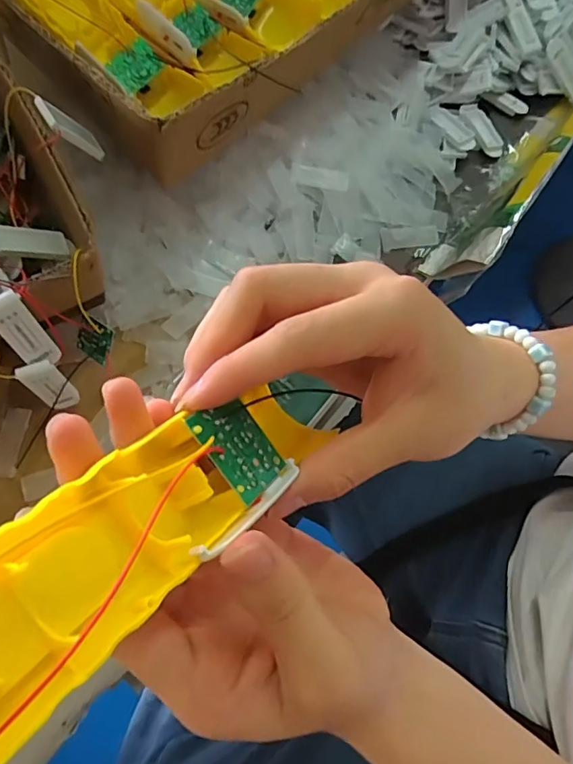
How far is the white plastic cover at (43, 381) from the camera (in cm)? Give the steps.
Endpoints: (26, 365), (74, 406)
Actual span ≈ 4.1 cm
Span in pixels = √((74 − 26)² + (406 − 365)²) = 63 px
Focal length ≈ 500 px
Depth = focal length × actual span / span in pixels = 500 × 4.1 / 63 = 32.5 cm
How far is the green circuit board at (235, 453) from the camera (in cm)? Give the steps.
Endpoints: (193, 413), (256, 501)
Actual span ≈ 3.7 cm
Span in pixels = √((256 − 193)² + (501 − 413)²) = 108 px
Depth = focal length × actual span / span in pixels = 500 × 3.7 / 108 = 17.1 cm
